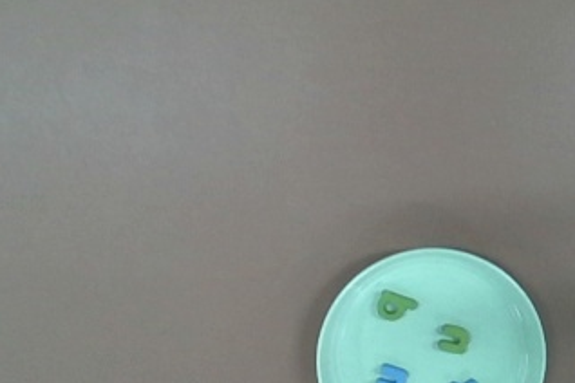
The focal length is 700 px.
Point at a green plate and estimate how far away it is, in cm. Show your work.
Pixel: (431, 345)
Edges: (317, 358), (545, 358)
Apparent size = 545 − 317 = 228 px
Real size ≈ 19.9 cm
Depth = focal length × real size ÷ apparent size = 700 × 19.9 ÷ 228 = 61.1 cm
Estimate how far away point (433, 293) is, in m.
0.624
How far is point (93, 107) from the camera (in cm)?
60.2
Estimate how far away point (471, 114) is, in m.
0.611
